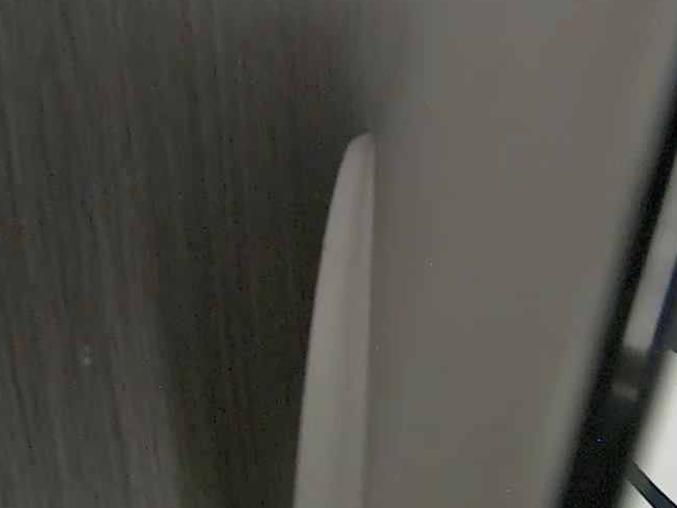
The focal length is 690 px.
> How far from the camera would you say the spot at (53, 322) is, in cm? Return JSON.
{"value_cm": 14.3}
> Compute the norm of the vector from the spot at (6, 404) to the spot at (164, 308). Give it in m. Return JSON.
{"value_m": 0.041}
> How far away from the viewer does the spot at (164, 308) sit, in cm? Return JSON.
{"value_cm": 16.7}
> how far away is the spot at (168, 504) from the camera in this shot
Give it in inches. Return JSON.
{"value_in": 6.8}
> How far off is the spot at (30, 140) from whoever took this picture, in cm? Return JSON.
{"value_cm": 13.6}
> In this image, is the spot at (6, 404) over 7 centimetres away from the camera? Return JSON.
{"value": true}
